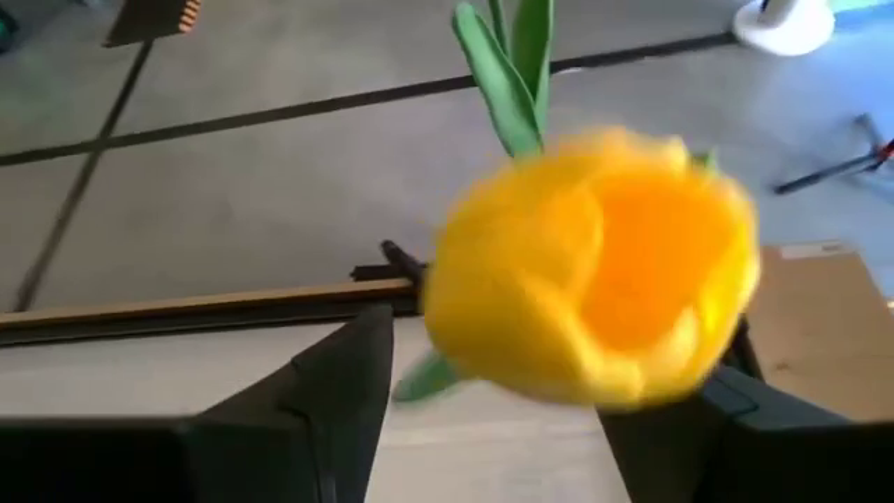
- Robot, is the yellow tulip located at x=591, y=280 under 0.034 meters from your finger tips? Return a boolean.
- False
